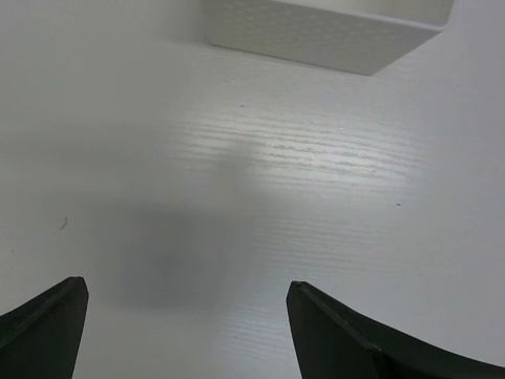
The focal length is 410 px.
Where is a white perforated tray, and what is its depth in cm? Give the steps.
Pixel: (355, 23)
Endpoints: (206, 25), (446, 25)
Size in the image = 446 - 206 = 240 px
Actual size ≈ 12.8 cm
Distance = focal length * actual size / size in the image = 410 * 12.8 / 240 = 21.9 cm
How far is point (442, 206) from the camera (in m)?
0.294
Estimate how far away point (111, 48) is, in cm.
29.9
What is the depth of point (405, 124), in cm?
28.7
